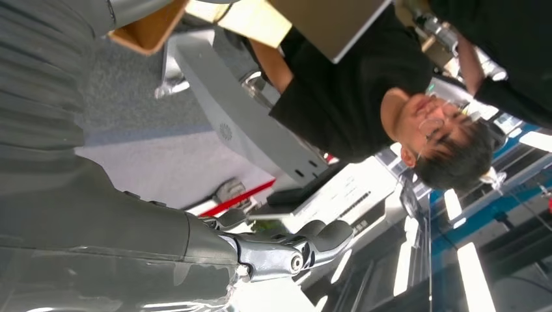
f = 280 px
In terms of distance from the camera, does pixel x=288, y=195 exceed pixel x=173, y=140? No.
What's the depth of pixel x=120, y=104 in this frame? 1.53 metres.
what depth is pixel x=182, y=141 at 2.22 metres.
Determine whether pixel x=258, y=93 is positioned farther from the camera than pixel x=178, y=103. Yes.
